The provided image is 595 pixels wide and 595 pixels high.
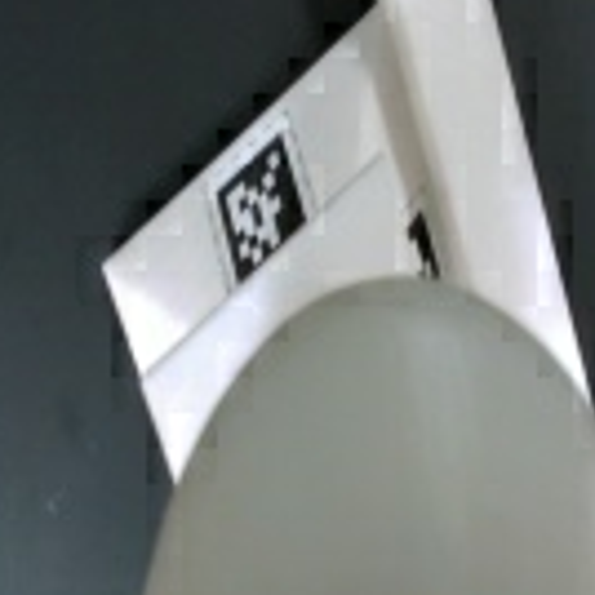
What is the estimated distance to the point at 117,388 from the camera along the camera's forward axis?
205 millimetres

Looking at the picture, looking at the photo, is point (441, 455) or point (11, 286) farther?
point (11, 286)

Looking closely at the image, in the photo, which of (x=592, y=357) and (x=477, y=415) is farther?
(x=592, y=357)

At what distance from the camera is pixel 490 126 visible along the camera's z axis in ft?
0.558

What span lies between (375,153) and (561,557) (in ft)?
0.386

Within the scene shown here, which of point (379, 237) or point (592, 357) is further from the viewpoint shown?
point (592, 357)

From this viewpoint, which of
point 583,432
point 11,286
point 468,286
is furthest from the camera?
point 11,286

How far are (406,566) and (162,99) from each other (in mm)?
137

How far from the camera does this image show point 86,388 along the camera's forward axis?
0.205 m

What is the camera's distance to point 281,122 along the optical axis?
0.196 m

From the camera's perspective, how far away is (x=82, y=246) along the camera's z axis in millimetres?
202

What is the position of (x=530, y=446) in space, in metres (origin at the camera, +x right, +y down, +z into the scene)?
(0.027, 0.010, 0.080)

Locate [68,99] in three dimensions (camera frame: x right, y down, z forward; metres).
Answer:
(-0.063, -0.030, 0.199)

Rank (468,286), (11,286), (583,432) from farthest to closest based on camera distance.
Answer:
(11,286)
(468,286)
(583,432)

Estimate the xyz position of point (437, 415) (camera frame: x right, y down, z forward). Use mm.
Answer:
(16, 8, 81)

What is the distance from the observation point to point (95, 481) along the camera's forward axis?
0.207 meters

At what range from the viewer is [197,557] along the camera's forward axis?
82 mm

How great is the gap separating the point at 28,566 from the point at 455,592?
0.163 meters

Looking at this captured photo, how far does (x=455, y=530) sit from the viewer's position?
8.1cm

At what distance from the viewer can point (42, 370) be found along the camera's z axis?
0.205 metres

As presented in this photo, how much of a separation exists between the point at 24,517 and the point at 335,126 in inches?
4.35

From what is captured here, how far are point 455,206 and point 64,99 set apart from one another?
0.108 meters
